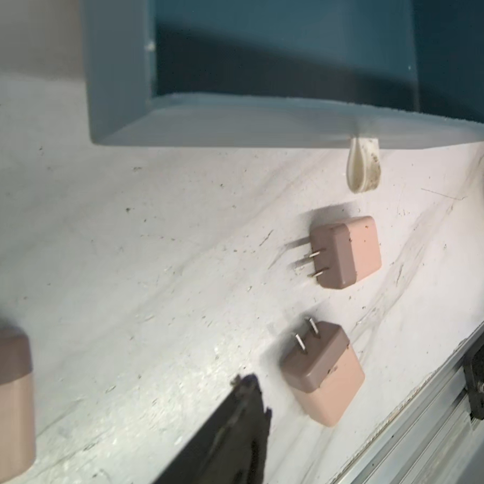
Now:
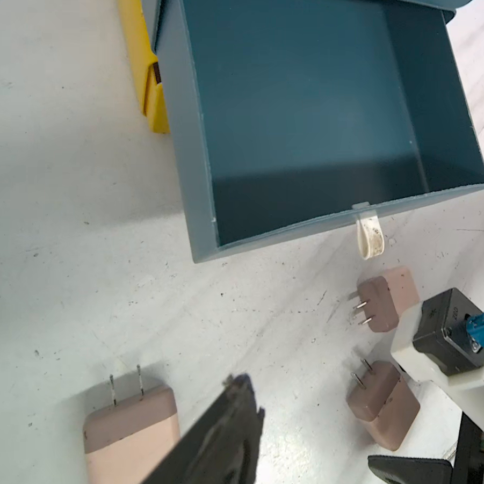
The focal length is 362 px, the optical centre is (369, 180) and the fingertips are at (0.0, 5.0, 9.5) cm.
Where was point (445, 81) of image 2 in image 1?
out of view
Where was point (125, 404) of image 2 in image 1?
out of view
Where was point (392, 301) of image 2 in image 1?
[352, 255]
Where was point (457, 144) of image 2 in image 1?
[470, 78]
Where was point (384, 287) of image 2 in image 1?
[344, 237]
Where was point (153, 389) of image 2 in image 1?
out of view
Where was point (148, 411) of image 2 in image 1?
out of view
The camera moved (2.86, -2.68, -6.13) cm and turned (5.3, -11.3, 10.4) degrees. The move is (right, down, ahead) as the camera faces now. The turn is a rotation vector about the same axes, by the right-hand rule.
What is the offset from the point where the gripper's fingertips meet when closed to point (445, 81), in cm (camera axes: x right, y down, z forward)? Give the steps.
Same point in image 1: out of view, so can't triangulate
Depth: about 26.1 cm
Right of the camera: about 5.5 cm
Down from the camera: about -6.7 cm
From the fingertips = (right, down, depth) - fingertips = (5.5, -6.7, 26.1) - (0.0, 5.0, 9.5) = (5.5, -11.7, 16.6) cm
Between the fingers? no
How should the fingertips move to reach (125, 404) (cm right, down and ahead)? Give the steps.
Same point in image 1: out of view, so can't triangulate
Depth: about 20.2 cm
Right of the camera: about -13.7 cm
Down from the camera: about 11.7 cm
From the fingertips = (right, down, depth) - fingertips = (-13.7, 11.7, 20.2) - (0.0, 5.0, 9.5) = (-13.7, 6.7, 10.7) cm
Between the fingers? no
